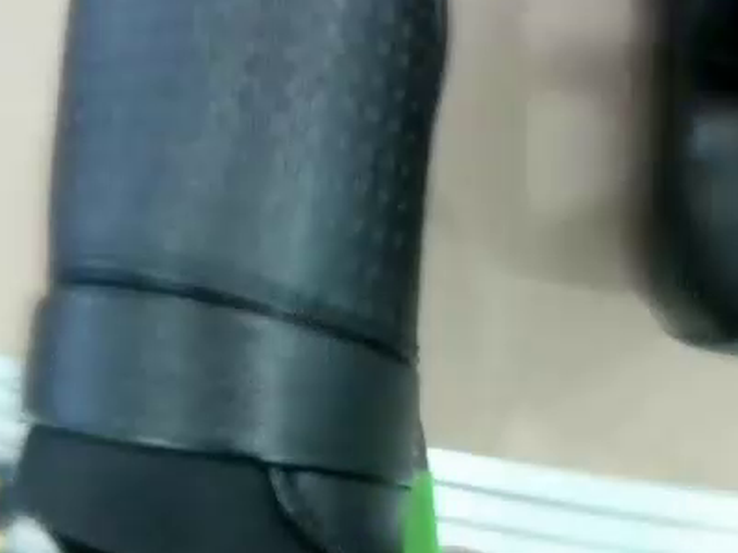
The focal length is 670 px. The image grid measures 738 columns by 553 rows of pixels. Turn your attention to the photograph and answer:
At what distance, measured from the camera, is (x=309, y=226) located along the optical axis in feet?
0.30

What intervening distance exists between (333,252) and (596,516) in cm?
42.0

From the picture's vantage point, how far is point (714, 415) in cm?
26.5

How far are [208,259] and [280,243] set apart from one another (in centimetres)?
1.0

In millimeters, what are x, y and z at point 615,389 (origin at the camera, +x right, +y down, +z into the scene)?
(105, 47, 271)

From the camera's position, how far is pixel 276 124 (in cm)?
9.1

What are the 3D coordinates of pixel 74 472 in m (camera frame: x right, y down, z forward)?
(-0.039, 0.025, 0.080)

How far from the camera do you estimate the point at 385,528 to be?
96mm

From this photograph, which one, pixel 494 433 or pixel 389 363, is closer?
pixel 389 363

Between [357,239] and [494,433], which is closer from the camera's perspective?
[357,239]

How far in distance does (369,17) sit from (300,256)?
3.9 cm

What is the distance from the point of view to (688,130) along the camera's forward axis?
0.16 meters

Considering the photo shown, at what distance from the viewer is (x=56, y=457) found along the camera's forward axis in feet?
0.27

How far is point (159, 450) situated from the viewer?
80 millimetres

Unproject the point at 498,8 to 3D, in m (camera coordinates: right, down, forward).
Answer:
(0.049, -0.103, 0.240)

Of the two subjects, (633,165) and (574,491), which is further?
(574,491)

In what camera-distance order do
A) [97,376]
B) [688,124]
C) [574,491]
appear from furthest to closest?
[574,491], [688,124], [97,376]

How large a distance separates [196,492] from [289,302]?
28 millimetres

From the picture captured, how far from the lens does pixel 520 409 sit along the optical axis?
0.28 metres

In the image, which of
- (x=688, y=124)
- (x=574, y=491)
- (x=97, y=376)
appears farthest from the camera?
(x=574, y=491)

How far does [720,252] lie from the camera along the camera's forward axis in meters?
0.17

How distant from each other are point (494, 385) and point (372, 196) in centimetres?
19.8

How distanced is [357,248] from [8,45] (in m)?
0.28
